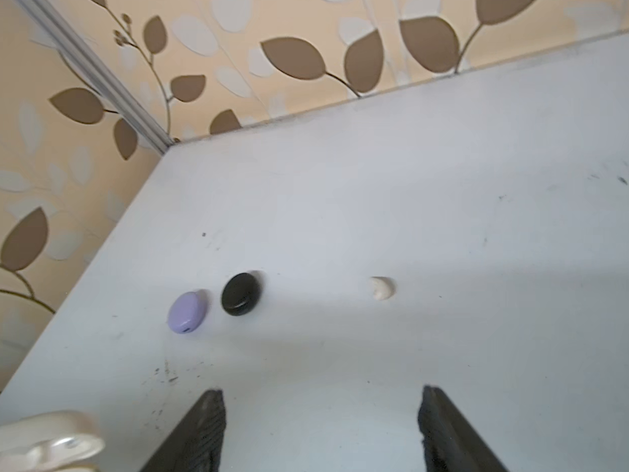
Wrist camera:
Input: The point at (571, 133) or the point at (250, 38), farther from camera?
Output: point at (250, 38)
Input: What depth would a depth sensor at the camera report for the point at (182, 13) in centimeters? Leave out the unit.
Output: 56.0
Input: Which one is less deep in the scene, the point at (499, 203) or the point at (584, 244)?
Output: point at (584, 244)
Input: Is the gap between the camera and the point at (458, 4) smaller than 88 cm? (Y/N)
Output: Y
